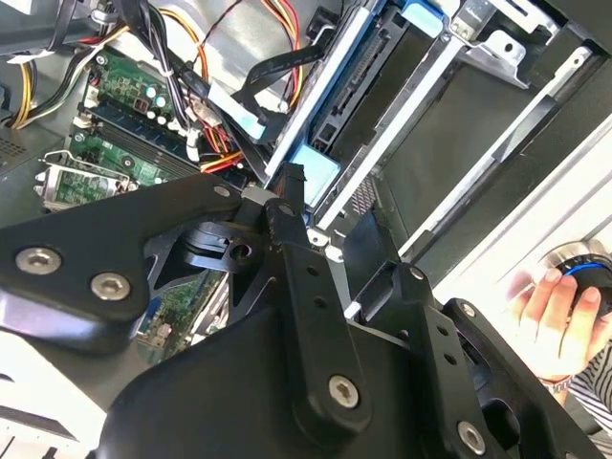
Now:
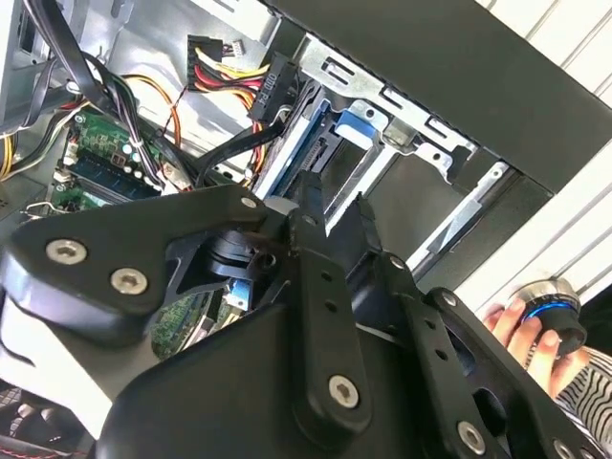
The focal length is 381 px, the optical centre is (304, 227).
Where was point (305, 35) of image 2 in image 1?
out of view
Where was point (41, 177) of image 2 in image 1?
[58, 128]
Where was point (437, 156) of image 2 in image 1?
[509, 47]
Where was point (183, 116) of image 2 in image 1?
[208, 60]
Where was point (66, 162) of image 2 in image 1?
[87, 104]
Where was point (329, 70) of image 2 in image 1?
out of view
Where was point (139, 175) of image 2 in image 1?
[162, 121]
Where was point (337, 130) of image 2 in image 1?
[404, 14]
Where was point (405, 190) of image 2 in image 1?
[446, 128]
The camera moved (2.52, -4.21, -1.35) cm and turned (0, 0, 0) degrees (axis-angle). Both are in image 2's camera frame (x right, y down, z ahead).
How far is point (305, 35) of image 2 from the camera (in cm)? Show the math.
Match in image 1: out of view, so can't triangulate
Estimated depth ≈ 13.3 cm
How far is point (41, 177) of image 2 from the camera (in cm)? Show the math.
Match in image 1: (58, 128)
Lens distortion: small
Without the rotation = (58, 128) rotated by (0, 0, 0) degrees = (58, 128)
Shift in y = 128 - 177 = -49 px
Pixels from centre = 128 - 227 = -99 px
Depth = (focal length * move down - pixels from centre * move ahead) / shift = (381 * (-4.21) - (-99) * (-1.35)) / (-49) = (-1604.01 - 133.65) / (-49) = -1737.66 / (-49) = 35.5 cm
